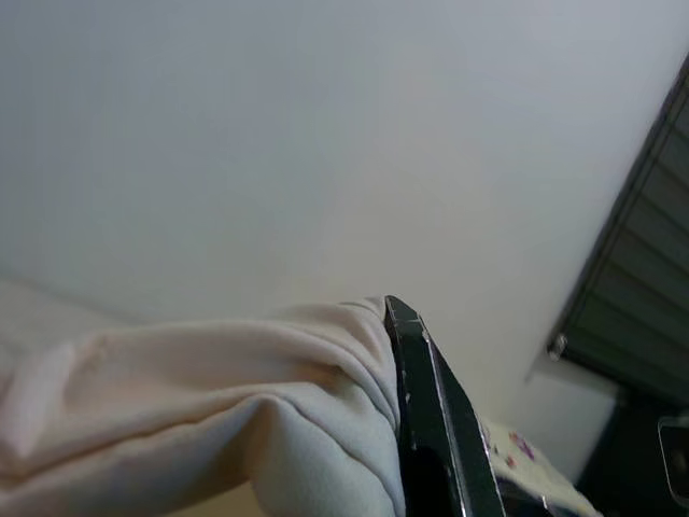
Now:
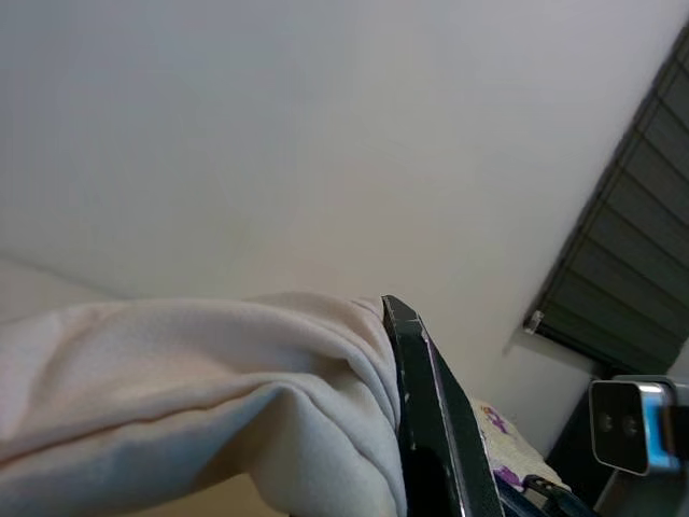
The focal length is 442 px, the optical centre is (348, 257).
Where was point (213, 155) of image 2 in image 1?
[244, 193]
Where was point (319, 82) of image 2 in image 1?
[343, 121]
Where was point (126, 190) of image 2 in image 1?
[162, 229]
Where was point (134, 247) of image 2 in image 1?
[168, 283]
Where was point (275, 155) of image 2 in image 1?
[302, 192]
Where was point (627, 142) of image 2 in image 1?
[642, 167]
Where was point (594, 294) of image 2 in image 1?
[617, 317]
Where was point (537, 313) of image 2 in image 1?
[561, 338]
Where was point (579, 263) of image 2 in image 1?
[601, 287]
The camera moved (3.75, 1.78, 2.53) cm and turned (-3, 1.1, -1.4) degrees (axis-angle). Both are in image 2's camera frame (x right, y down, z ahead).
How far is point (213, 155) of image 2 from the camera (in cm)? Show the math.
Same point in image 1: (244, 193)
Lens distortion: small
Without the rotation = (244, 193) rotated by (3, -1.1, 1.4) degrees = (236, 166)
Disparity in x = 236 − 213 = 23 px
Pixels from centre = 236 − 348 = -112 px
Depth = (focal length × move right − pixels from centre × move ahead) / disparity = (442 × 3.75 − (-112) × 2.53) / 23 = (1657.5 − (-283.36)) / 23 = 1940.86 / 23 = 84.4 cm
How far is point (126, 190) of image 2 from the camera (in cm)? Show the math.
Same point in image 1: (162, 229)
Lens distortion: small
Without the rotation = (162, 229) rotated by (3, -1.1, 1.4) degrees = (152, 201)
Disparity in x = 152 − 126 = 26 px
Pixels from centre = 152 − 348 = -196 px
Depth = (focal length × move right − pixels from centre × move ahead) / disparity = (442 × 3.75 − (-196) × 2.53) / 26 = (1657.5 − (-495.88)) / 26 = 2153.38 / 26 = 82.8 cm
